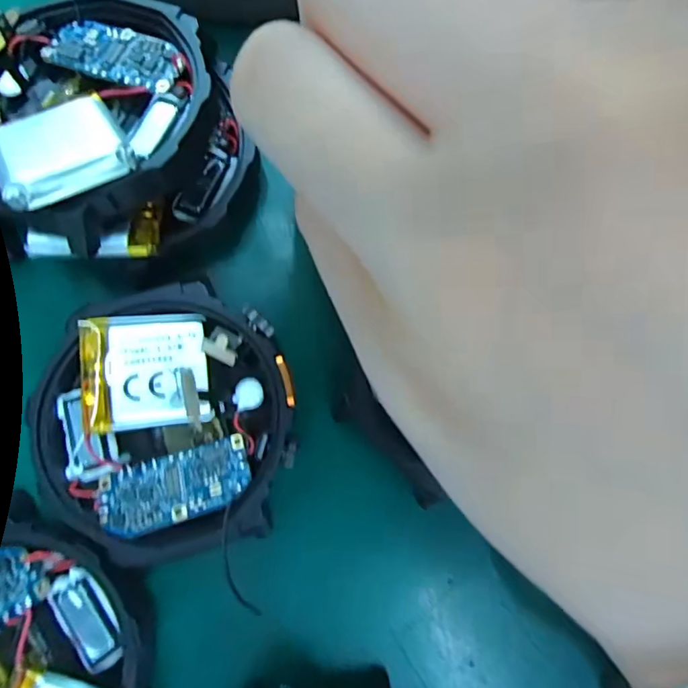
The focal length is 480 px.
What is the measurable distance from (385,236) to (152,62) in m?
0.060

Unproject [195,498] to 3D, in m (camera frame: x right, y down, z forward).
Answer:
(-0.027, 0.028, 0.088)

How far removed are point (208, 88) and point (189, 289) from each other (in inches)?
1.50

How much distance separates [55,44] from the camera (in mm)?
97

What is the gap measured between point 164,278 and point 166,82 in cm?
3.8

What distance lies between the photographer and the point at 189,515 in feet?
0.284

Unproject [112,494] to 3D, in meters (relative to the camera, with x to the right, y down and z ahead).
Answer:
(-0.043, 0.028, 0.089)

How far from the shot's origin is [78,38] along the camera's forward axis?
97mm

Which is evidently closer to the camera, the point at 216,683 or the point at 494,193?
the point at 216,683

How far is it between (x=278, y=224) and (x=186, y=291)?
2.9 centimetres

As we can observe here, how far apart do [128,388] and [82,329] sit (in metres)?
0.014

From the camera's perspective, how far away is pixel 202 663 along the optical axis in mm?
93

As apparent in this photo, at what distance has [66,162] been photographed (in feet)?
0.259

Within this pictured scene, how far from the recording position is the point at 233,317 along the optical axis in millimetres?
97

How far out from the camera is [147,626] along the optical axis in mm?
90

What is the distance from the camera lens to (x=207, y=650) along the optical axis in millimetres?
94

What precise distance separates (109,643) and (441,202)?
113 mm

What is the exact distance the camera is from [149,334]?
9.4 cm

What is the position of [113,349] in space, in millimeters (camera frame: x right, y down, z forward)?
(-44, 1, 91)

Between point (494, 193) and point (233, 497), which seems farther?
point (494, 193)

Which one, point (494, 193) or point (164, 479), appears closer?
point (164, 479)
